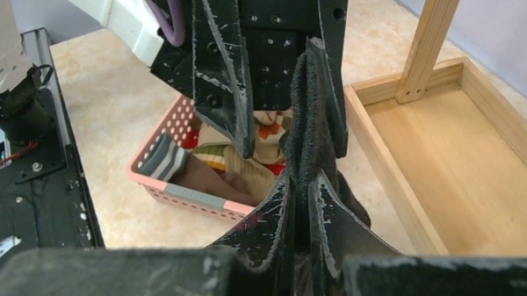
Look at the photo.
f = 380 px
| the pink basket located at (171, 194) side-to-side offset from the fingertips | Left by 7 in |
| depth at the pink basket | 19 in |
